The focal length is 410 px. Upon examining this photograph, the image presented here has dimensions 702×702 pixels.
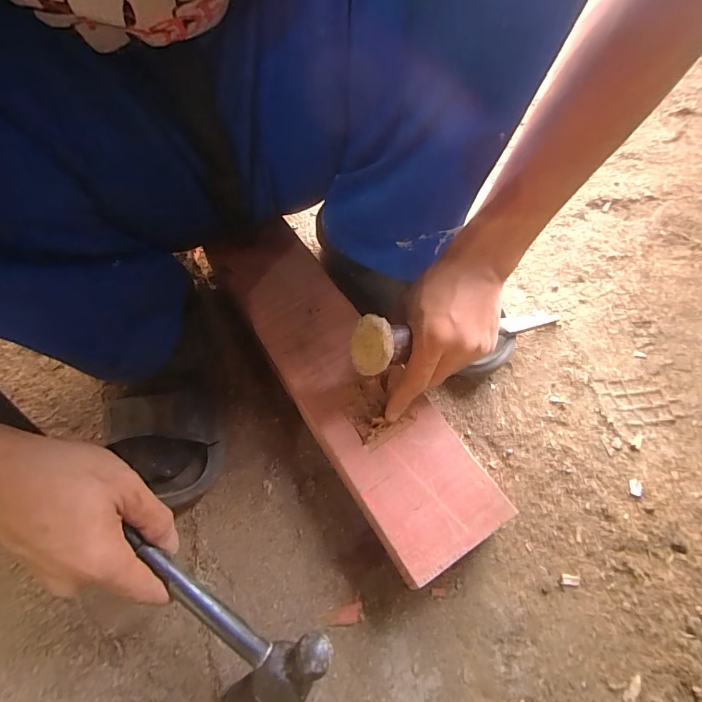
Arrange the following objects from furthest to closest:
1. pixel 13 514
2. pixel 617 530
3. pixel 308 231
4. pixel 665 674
1. pixel 308 231
2. pixel 617 530
3. pixel 665 674
4. pixel 13 514

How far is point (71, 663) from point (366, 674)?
0.765 ft

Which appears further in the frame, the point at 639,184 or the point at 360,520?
the point at 639,184

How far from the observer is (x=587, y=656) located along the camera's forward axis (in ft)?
1.016

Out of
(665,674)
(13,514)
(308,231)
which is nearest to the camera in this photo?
(13,514)

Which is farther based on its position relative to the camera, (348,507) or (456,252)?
(348,507)

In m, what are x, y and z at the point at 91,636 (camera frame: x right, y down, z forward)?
(-0.211, 0.232, 0.332)

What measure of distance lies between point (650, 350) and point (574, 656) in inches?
12.54

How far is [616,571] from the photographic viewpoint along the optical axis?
0.339m

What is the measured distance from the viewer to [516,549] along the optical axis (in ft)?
1.152

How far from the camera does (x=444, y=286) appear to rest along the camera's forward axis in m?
0.319

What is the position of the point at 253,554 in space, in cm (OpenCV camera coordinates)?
(-8.6, 18.0, 36.1)

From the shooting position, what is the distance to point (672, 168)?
1.971 ft

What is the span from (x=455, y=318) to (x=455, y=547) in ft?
0.565

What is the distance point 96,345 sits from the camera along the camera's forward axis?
11.29 inches

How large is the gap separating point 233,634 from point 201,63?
382mm

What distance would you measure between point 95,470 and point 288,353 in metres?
0.189

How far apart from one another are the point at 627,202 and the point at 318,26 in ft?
1.744

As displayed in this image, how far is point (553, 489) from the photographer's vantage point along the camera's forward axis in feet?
1.230

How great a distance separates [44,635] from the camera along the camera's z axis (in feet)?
1.092

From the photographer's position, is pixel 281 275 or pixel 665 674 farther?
pixel 281 275

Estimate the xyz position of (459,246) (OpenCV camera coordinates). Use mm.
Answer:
(86, -83, 324)

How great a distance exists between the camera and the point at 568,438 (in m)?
0.399
